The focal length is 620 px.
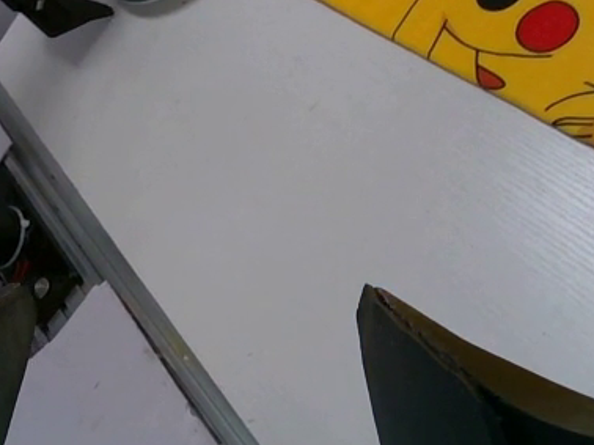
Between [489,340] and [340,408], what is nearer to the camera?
[489,340]

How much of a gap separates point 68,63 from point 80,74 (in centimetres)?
3.1

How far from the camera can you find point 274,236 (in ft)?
1.54

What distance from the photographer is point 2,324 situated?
0.12 meters

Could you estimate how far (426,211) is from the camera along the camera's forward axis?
416 mm

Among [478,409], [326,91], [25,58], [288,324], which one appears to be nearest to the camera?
[478,409]

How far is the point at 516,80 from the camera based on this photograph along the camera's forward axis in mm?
407

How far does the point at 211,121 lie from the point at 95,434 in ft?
0.93

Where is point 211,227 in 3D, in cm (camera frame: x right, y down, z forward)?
(-7.1, 0.4, 50.0)

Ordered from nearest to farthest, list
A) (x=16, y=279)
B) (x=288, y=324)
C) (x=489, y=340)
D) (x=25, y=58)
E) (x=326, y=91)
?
(x=489, y=340) < (x=288, y=324) < (x=326, y=91) < (x=16, y=279) < (x=25, y=58)

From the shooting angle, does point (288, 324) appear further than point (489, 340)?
Yes

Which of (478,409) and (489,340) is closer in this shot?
(478,409)

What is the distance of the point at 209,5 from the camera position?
1.850ft

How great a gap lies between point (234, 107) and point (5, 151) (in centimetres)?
31.2

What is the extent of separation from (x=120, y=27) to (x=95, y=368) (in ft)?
1.14

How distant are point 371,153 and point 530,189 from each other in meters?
0.11

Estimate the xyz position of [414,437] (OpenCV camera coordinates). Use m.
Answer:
(0.020, 0.038, 0.111)

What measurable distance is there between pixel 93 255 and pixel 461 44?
0.36 metres

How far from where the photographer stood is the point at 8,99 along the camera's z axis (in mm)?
697

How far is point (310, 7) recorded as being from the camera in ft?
1.66

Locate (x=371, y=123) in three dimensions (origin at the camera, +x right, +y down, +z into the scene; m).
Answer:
(0.052, -0.071, 0.452)

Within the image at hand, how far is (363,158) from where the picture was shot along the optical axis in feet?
1.47

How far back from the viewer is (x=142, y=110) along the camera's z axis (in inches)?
22.62
